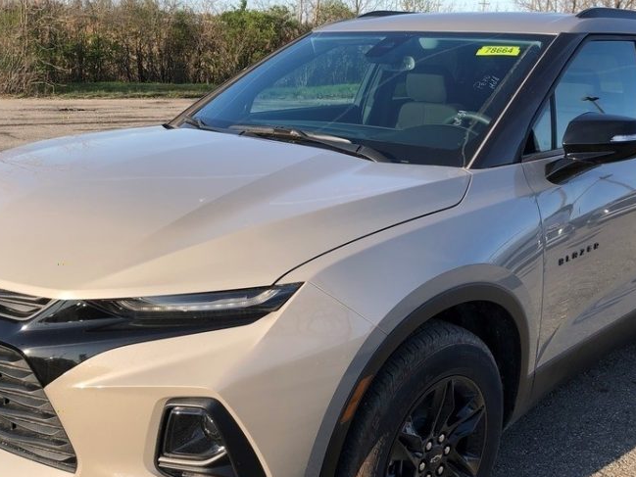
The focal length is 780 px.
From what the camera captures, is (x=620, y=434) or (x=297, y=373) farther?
(x=620, y=434)

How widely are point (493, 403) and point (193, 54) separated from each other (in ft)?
81.2

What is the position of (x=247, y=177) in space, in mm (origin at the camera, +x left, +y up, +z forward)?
(230, 197, 2565)

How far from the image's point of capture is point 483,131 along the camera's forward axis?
2891 millimetres

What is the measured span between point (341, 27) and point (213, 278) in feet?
7.77

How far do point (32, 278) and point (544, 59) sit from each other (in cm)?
213

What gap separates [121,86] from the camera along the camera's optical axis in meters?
23.0

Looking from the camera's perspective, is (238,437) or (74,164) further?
(74,164)

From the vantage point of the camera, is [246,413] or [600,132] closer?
[246,413]

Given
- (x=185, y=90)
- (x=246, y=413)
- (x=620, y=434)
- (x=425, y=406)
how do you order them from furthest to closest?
1. (x=185, y=90)
2. (x=620, y=434)
3. (x=425, y=406)
4. (x=246, y=413)

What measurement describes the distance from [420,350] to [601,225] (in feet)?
3.99

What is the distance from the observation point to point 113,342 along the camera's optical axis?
1.95 meters

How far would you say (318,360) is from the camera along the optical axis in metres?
2.05

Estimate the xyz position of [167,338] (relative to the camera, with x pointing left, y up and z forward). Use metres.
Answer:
(0.38, -0.25, 1.96)

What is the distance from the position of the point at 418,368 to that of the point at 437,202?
1.80 ft

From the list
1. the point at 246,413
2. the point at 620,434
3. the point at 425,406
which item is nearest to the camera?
the point at 246,413

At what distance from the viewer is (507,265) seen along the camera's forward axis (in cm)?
265

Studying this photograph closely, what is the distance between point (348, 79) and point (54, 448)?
2.20 metres

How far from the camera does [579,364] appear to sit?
3.33 m

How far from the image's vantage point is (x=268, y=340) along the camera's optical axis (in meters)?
1.98

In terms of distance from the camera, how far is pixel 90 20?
23.9 metres

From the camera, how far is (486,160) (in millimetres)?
2778

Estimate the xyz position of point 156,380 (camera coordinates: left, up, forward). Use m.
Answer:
(0.40, -0.35, 1.91)
